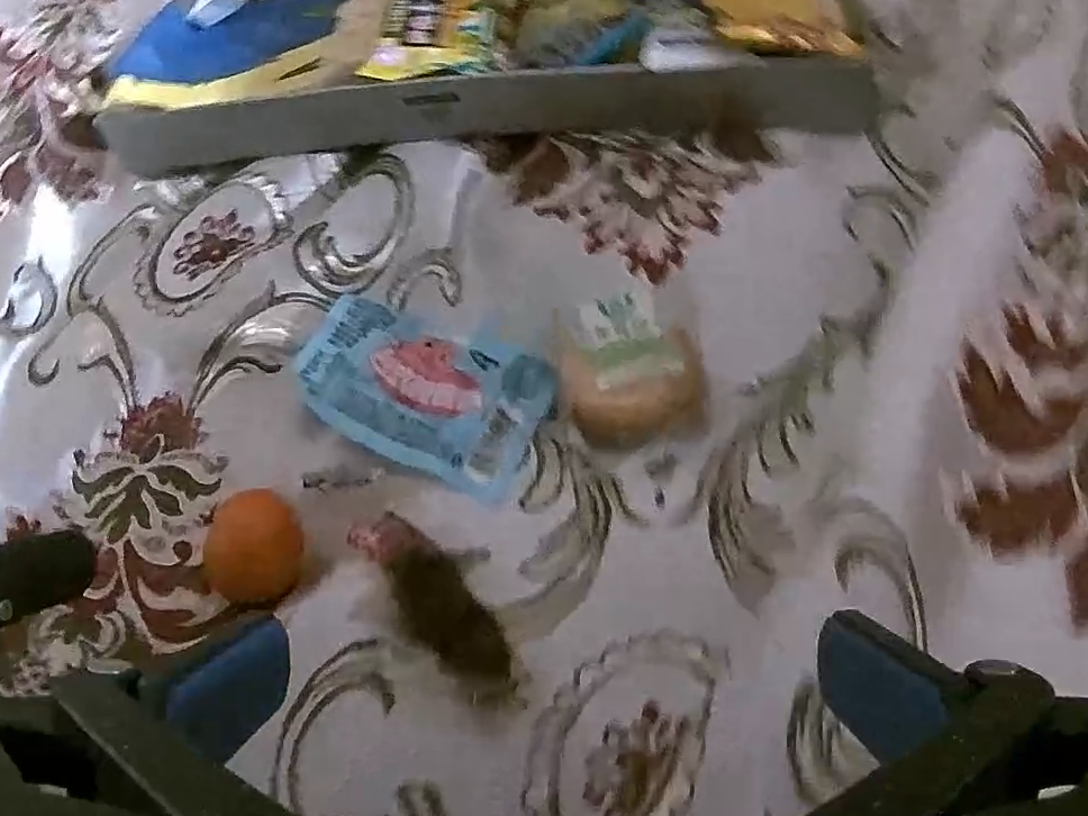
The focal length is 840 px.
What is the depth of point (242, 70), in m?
0.402
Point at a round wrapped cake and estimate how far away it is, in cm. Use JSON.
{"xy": [631, 372], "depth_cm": 27.9}
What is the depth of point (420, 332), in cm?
31.2
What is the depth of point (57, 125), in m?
0.373
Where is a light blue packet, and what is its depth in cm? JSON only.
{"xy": [427, 390], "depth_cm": 29.5}
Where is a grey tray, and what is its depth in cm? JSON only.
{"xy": [500, 110], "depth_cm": 33.0}
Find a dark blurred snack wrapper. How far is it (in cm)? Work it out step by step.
Pixel: (449, 609)
Endpoints: (401, 632), (468, 588)
Size in the image = sqrt((468 - 401)**2 + (632 - 588)**2) = 80 px
True size ~ 2.3 cm
Distance = focal length * true size / size in the image = 840 * 2.3 / 80 = 24.1 cm
